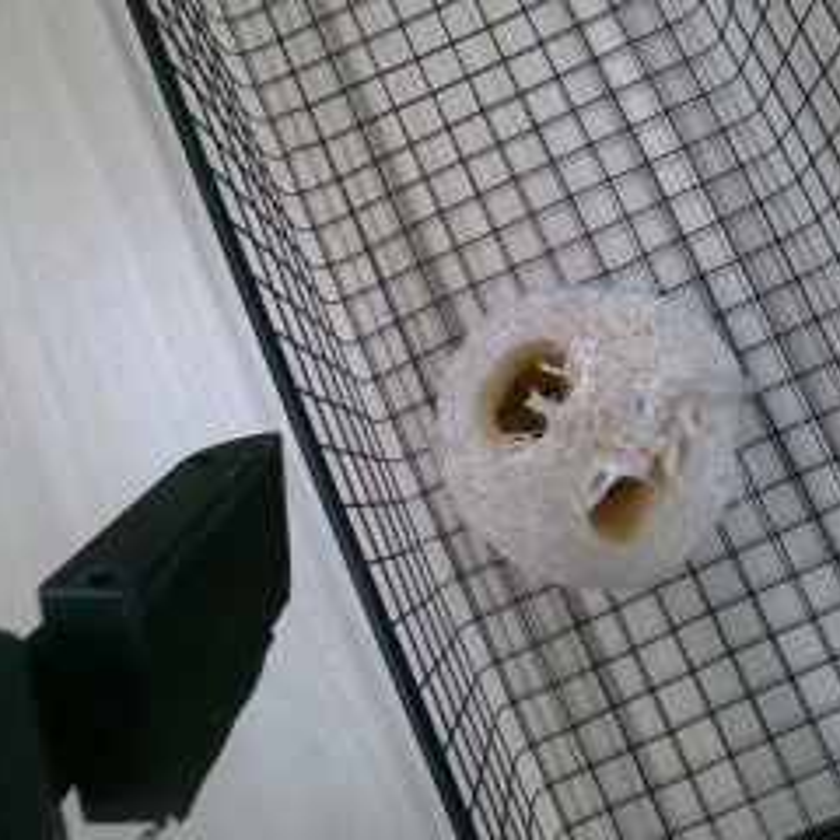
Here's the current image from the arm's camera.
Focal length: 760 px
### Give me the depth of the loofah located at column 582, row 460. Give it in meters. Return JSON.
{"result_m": 0.150}

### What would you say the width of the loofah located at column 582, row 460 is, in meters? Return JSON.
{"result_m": 0.058}

